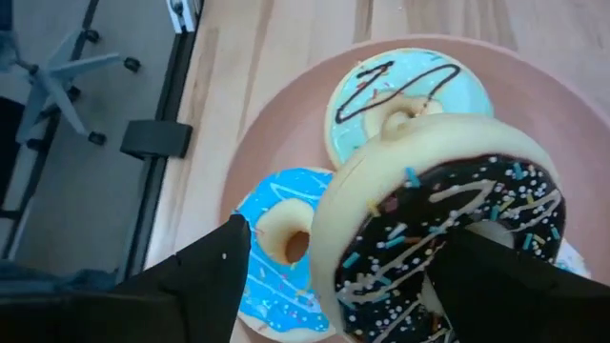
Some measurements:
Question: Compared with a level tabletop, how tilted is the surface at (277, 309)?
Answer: Approximately 2°

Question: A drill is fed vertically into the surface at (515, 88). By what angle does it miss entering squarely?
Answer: Approximately 31°

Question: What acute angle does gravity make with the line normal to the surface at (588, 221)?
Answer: Approximately 11°

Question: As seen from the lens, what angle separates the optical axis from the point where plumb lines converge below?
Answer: Approximately 23°

